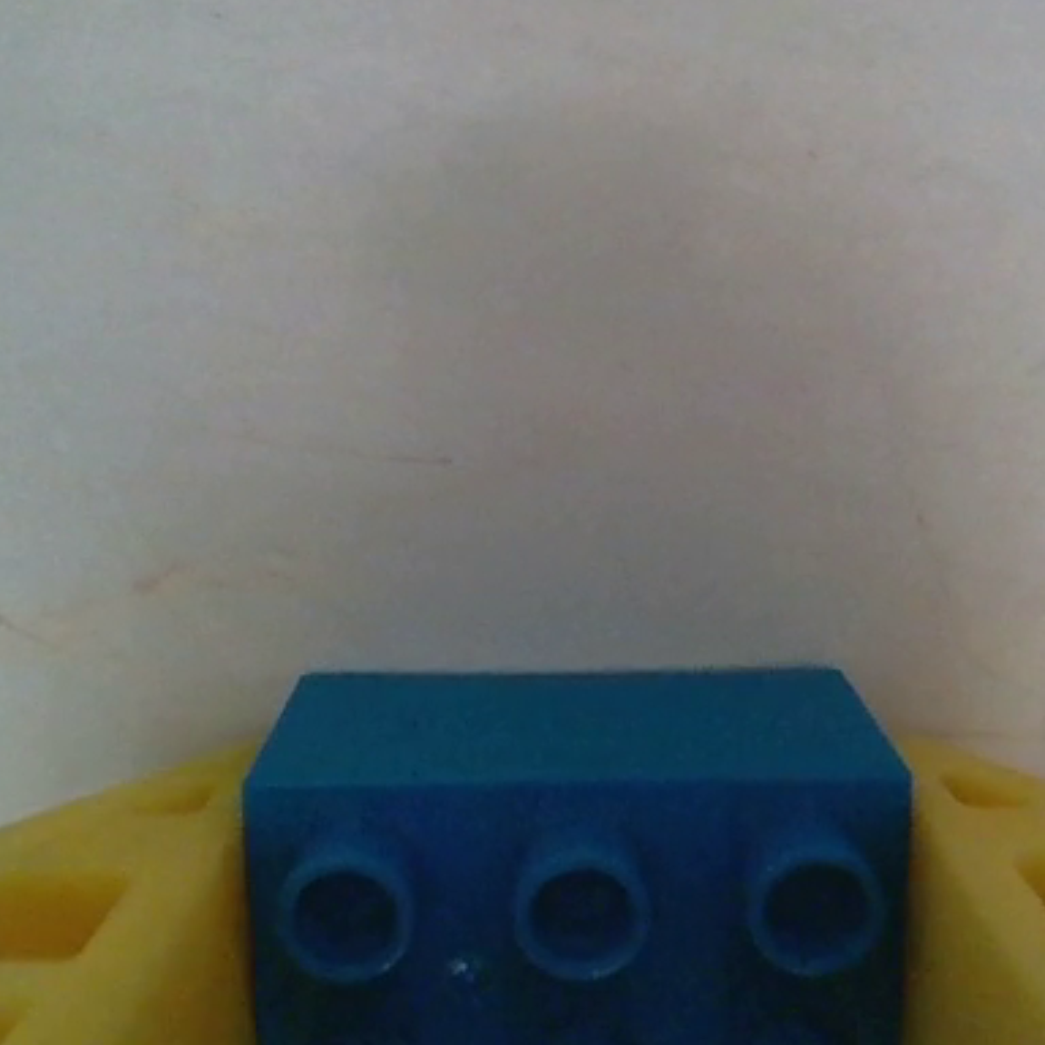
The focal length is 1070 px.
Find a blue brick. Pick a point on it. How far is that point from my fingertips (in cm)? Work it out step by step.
Where the fingertips would meet: at (579, 799), depth ≈ 9.4 cm
Blue brick: at (575, 839), depth ≈ 7.3 cm
Forward = object depth - fingertip depth = 7.3 - 9.4 = -2.1 cm
Right of the fingertips ≈ -0.1 cm
Down from the fingertips ≈ -0.5 cm
Total distance = sqrt(forward^2 + right^2 + down^2) = sqrt((-2.1)^2 + (-0.1)^2 + (-0.5)^2) = 2.2 cm
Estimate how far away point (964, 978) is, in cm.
6.6
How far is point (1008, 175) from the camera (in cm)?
8.9
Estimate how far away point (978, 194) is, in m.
0.089
